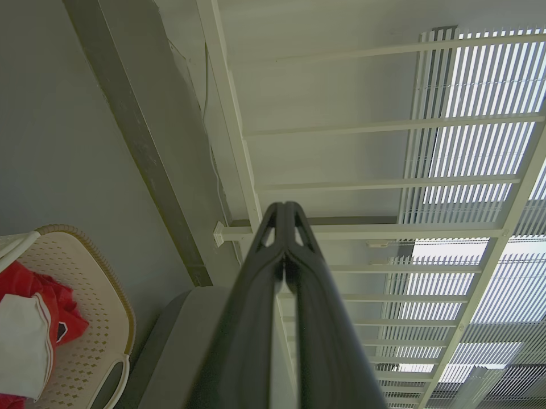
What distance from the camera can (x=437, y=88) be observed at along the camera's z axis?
0.773m

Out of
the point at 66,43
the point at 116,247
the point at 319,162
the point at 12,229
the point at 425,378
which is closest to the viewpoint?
the point at 12,229

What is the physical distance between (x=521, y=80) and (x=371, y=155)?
18.72 inches

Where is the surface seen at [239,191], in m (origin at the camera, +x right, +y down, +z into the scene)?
(-0.142, -0.057, 1.163)

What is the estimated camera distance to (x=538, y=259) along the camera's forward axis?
3.636 ft

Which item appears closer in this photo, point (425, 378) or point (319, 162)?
point (319, 162)

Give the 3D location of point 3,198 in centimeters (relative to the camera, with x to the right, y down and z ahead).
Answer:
(-42.0, -0.9, 41.3)

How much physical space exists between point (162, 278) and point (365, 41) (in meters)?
0.934

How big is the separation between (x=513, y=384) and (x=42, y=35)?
8.858 feet

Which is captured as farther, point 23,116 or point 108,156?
point 108,156

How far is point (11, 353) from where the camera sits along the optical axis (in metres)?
0.350

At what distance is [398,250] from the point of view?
111.4cm

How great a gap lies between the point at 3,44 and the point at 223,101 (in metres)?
0.437

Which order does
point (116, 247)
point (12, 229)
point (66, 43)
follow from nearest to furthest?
point (12, 229) < point (66, 43) < point (116, 247)

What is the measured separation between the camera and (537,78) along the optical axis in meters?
0.722

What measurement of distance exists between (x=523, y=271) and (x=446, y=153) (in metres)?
0.755

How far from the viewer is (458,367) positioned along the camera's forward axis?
1624mm

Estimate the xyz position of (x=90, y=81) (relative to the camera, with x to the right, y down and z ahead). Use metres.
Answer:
(-0.397, -0.267, 0.580)

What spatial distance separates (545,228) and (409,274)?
55.9 centimetres

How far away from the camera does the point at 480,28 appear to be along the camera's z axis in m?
0.746

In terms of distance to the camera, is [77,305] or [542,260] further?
[542,260]

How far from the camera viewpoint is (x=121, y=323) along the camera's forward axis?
495 millimetres

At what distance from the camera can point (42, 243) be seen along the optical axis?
39.1 cm
